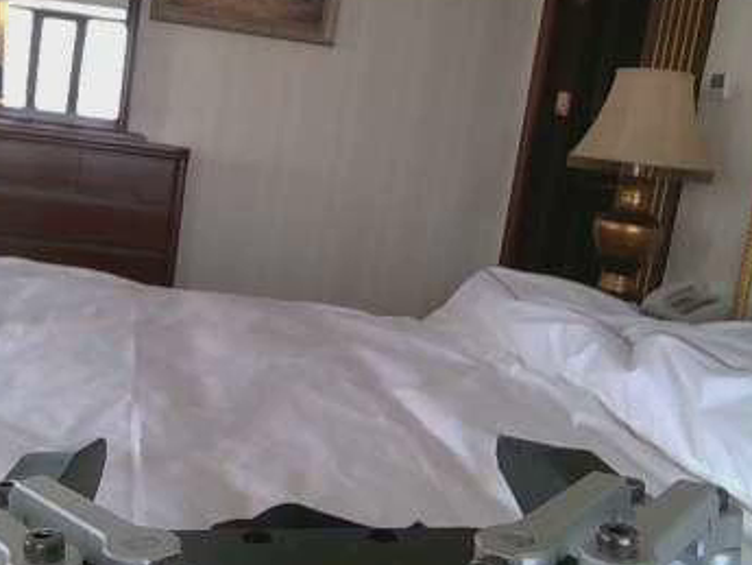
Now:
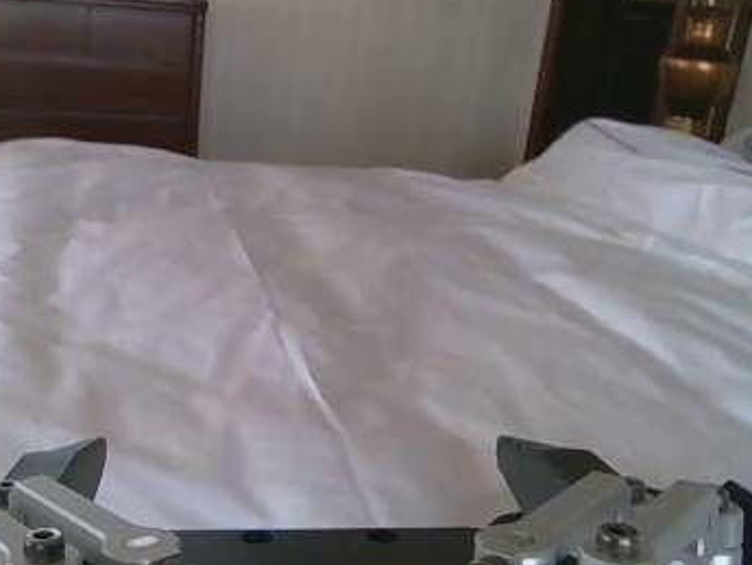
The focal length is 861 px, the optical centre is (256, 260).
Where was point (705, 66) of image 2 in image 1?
[633, 229]
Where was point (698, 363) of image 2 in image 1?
[486, 459]
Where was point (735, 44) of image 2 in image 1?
[664, 212]
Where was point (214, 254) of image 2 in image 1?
[108, 352]
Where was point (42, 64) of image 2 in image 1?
[35, 197]
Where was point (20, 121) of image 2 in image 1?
[10, 247]
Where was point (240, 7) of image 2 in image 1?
[226, 157]
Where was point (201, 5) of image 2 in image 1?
[184, 153]
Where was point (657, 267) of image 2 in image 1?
[505, 390]
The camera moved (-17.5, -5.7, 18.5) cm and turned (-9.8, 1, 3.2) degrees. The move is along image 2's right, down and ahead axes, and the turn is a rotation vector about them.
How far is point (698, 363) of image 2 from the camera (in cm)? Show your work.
Match in image 1: (486, 459)
Lens distortion: small
With the camera's turn undone = (486, 459) rotated by (9.8, -1, -3.2) degrees = (471, 296)
Disparity in x = 471 - 698 = -227 px
Pixels from centre = 471 - 256 = 215 px
Depth = (focal length × move right - pixels from centre × move ahead) / disparity = (861 × (-17.5) - 215 × 18.5) / (-227) = (-15067.5 - 3977.5) / (-227) = -19045 / (-227) = 83.9 cm
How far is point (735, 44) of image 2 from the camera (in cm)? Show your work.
Match in image 1: (664, 212)
Lens distortion: small
With the camera's turn undone = (664, 212) rotated by (9.8, -1, -3.2) degrees = (649, 39)
Disparity in x = 649 - 735 = -86 px
Pixels from centre = 649 - 256 = 393 px
Depth = (focal length × move right - pixels from centre × move ahead) / disparity = (861 × (-17.5) - 393 × 18.5) / (-86) = (-15067.5 - 7270.5) / (-86) = -22338 / (-86) = 259.7 cm
